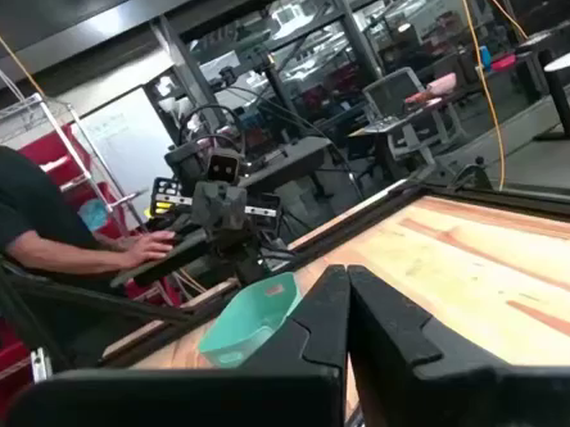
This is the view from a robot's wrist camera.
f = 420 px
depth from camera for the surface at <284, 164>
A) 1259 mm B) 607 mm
A
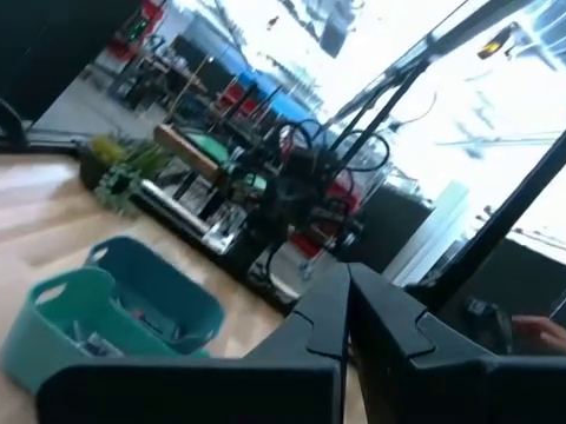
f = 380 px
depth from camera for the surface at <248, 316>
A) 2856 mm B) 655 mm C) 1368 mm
B
